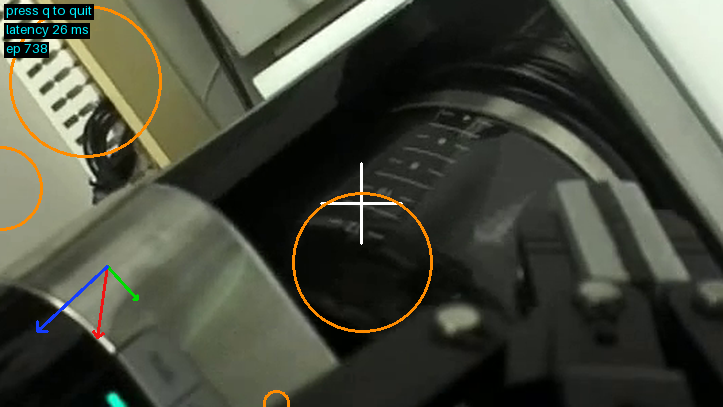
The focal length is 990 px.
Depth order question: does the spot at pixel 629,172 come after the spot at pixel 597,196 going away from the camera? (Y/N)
Y.
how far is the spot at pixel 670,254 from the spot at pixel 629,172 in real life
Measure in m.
From the spot at pixel 629,172 to the spot at pixel 670,254 it is 0.224 metres.
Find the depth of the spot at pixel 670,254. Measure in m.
Looking through the camera, the spot at pixel 670,254 is about 0.143 metres away.
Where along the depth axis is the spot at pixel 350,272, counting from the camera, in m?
The distance between the camera and the spot at pixel 350,272 comes out to 0.311 metres.
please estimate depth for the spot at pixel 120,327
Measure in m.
The photo places the spot at pixel 120,327 at a depth of 0.215 metres.
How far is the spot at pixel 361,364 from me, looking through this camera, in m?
The distance from the camera to the spot at pixel 361,364 is 0.115 metres.
